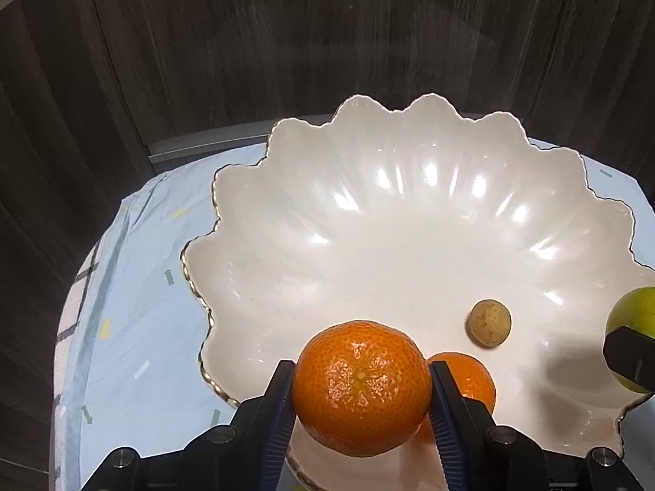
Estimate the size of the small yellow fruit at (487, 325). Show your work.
True span ~ 2.7 cm
Opposite edges: (479, 343), (500, 302)
Apparent span = sqrt((500 - 479)**2 + (343 - 302)**2) = 46 px
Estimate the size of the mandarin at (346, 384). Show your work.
True span ~ 4.2 cm
Opposite edges: (294, 372), (428, 404)
Apparent span = sqrt((428 - 294)**2 + (404 - 372)**2) = 138 px
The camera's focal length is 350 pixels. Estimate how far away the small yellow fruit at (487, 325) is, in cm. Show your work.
Distance = focal length * true span / apparent span = 350 * 2.7 / 46 = 20.5 cm
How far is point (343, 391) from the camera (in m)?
0.094
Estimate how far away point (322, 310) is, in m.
0.216
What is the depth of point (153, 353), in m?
0.194
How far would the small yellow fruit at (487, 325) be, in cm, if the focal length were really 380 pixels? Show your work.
Distance = focal length * true span / apparent span = 380 * 2.7 / 46 = 22.3 cm
